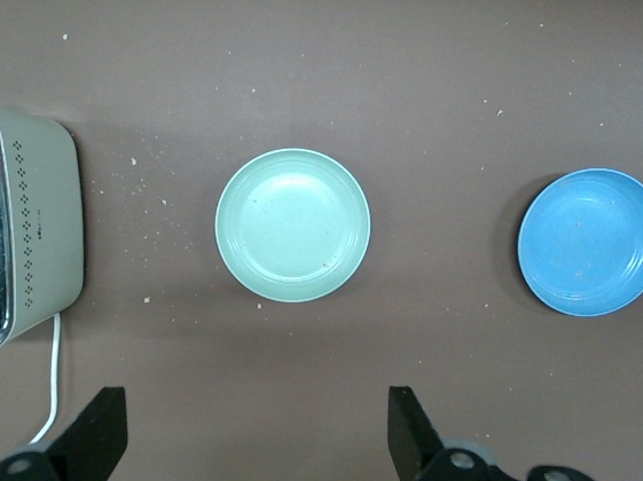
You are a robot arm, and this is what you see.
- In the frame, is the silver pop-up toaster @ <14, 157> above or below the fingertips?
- Above
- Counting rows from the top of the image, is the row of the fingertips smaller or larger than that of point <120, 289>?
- Larger
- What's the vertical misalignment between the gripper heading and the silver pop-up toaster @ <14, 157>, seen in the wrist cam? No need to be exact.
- Up 4 in
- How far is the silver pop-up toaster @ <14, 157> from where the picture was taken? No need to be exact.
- 17 in
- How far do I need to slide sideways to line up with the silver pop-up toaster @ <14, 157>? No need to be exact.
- Left 10 in
